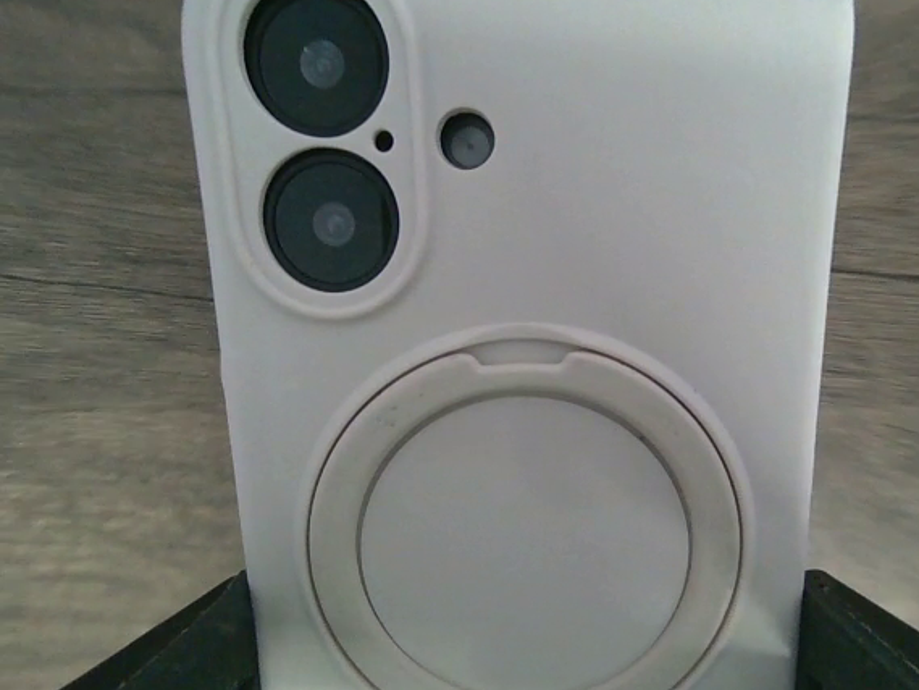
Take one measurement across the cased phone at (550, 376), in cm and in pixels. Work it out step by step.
True size ~ 7.1 cm
Edges: (223, 376), (819, 376)
Apparent size = 819 - 223 = 596 px
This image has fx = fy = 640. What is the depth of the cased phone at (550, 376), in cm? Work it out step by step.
Depth = focal length * true size / apparent size = 640 * 7.1 / 596 = 7.6 cm
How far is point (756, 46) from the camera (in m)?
0.067
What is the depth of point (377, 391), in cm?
7.3
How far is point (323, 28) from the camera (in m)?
0.067
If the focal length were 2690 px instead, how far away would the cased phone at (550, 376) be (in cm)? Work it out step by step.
Depth = focal length * true size / apparent size = 2690 * 7.1 / 596 = 32.0 cm
